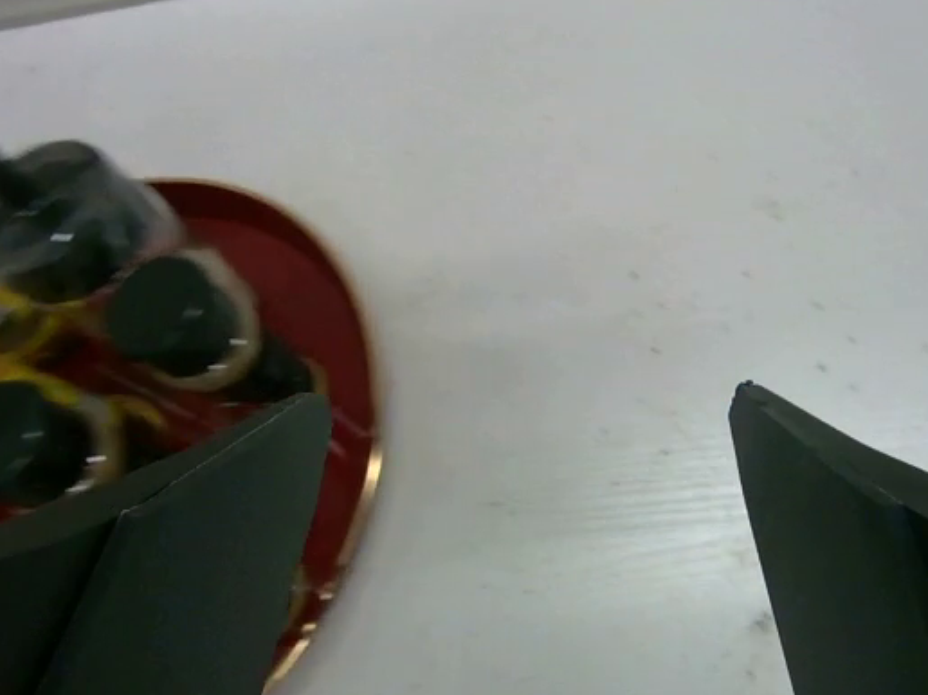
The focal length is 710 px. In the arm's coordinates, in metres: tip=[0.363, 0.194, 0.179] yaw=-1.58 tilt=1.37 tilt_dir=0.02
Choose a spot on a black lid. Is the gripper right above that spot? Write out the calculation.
Black lid: at (170, 317)
Going straight down, the gripper lands at: (607, 545)
Error right in the image ≈ -0.134 m
Error up in the image ≈ 0.060 m
Image right, in the arm's axes = (cos(yaw), sin(yaw)) = (cos(-1.58), sin(-1.58)) = (-0.009, -1.000)
Image up, in the arm's axes = (-sin(yaw), cos(yaw)) = (1.000, -0.009)
Move = error right × image right + error up × image up = -0.134 × (-0.009, -1.000) + 0.060 × (1.000, -0.009) = (0.061, 0.133) m
Target = tip + move = (0.363, 0.194) + (0.061, 0.133) = (0.424, 0.327) m
Distance to move = √(0.061² + 0.133²) = 0.146 m
Lined up (within 0.02 m)? 0.146 ≥ 0.02, so no
